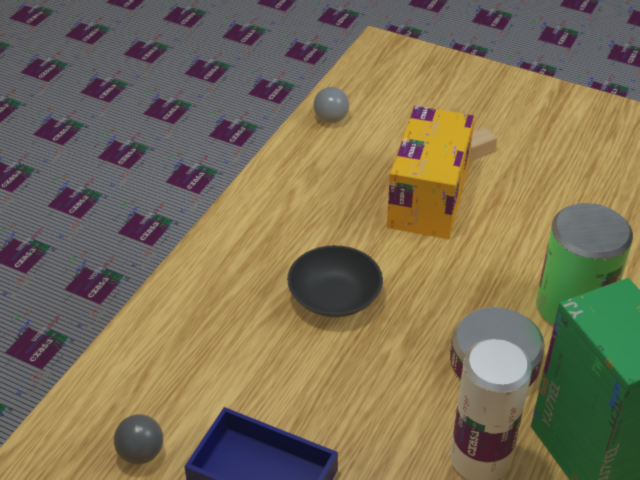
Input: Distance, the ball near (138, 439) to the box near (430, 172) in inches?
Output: 15.9 in
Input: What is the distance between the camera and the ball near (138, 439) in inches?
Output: 35.4 in
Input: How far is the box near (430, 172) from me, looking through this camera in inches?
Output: 42.9 in
